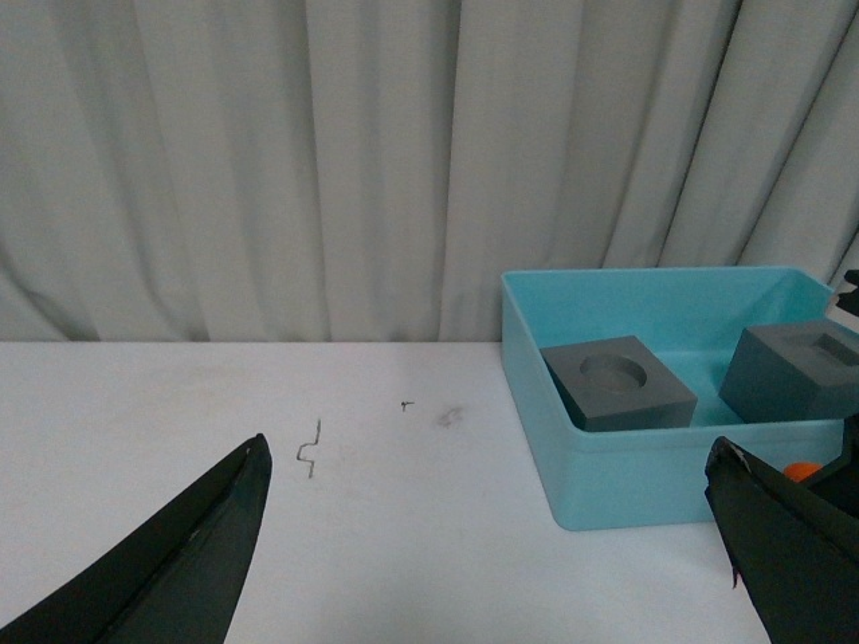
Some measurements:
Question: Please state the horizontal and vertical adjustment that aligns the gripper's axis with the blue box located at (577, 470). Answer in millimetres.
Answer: The gripper should go 89 millimetres right and 185 millimetres down.

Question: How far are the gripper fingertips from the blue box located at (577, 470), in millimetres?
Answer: About 273 millimetres straight-line.

